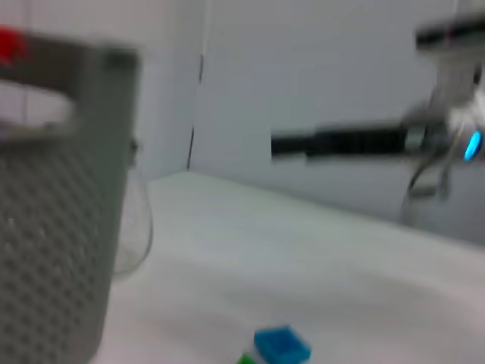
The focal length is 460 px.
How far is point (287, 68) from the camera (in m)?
0.79
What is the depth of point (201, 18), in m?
0.80
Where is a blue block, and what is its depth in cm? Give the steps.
Position in the image: (278, 344)
Opposite edges: (255, 345), (307, 345)
Span in the image = 307 - 255 = 52 px
Real span: about 3.9 cm
Depth = focal length * real span / span in the image = 460 * 3.9 / 52 = 34.5 cm
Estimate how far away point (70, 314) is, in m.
0.25
